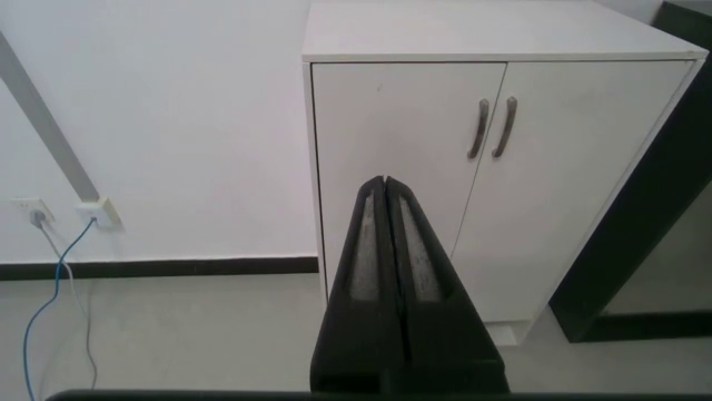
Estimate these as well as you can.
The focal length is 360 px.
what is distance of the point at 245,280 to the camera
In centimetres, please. 95 centimetres
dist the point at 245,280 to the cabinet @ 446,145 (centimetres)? 70 centimetres
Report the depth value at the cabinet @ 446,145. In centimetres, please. 45 centimetres
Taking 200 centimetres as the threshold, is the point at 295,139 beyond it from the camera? No
